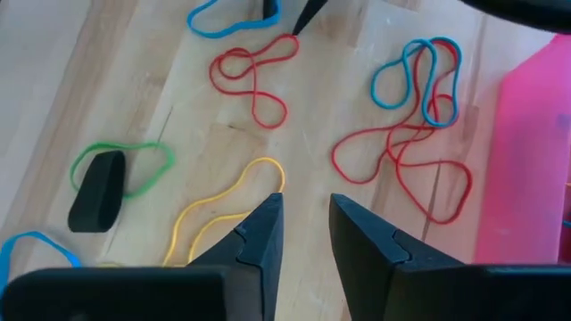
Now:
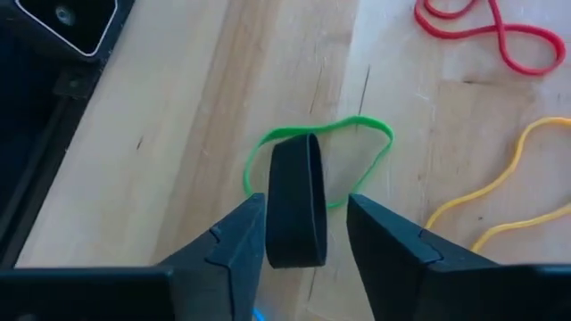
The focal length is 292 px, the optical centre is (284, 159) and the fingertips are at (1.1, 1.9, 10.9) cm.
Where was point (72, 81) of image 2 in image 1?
out of view
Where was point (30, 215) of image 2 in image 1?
out of view
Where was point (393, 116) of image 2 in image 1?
[179, 143]
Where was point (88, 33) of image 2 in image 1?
out of view
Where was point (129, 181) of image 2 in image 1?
out of view
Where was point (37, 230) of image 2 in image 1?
out of view
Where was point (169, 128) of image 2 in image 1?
[23, 133]
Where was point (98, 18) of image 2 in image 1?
out of view
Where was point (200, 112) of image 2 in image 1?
[48, 124]
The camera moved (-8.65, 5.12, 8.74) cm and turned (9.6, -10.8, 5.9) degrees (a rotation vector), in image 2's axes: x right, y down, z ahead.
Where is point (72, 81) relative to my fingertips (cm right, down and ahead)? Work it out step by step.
Match in image 1: out of view, so can't triangulate
Estimated depth ≈ 16.6 cm
Right of the camera ≈ -12.3 cm
Down from the camera ≈ -4.5 cm
From the fingertips = (right, down, depth) - fingertips = (-12.3, -4.5, 16.6) - (1.1, 1.9, 10.9) = (-13.4, -6.4, 5.7) cm
Between the fingers? no
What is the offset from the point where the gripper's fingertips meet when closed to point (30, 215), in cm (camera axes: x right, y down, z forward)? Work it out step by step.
Match in image 1: out of view, so can't triangulate
Estimated depth ≈ 15.0 cm
Right of the camera ≈ -13.3 cm
Down from the camera ≈ 2.9 cm
From the fingertips = (right, down, depth) - fingertips = (-13.3, 2.9, 15.0) - (1.1, 1.9, 10.9) = (-14.4, 1.0, 4.1) cm
Between the fingers? no
